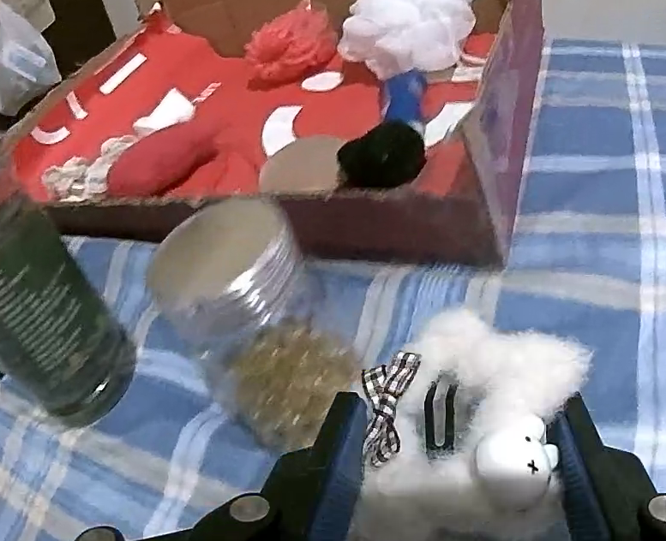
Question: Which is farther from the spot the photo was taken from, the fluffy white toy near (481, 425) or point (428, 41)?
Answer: Point (428, 41), by depth.

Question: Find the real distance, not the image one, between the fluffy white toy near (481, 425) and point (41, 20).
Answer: ~1727 millimeters

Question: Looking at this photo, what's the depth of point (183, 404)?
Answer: About 200 millimeters.

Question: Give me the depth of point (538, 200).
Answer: It's roughly 224 millimeters from the lens.

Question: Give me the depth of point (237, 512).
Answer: Looks like 79 millimeters.

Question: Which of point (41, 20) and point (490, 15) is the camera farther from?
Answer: My answer is point (41, 20).

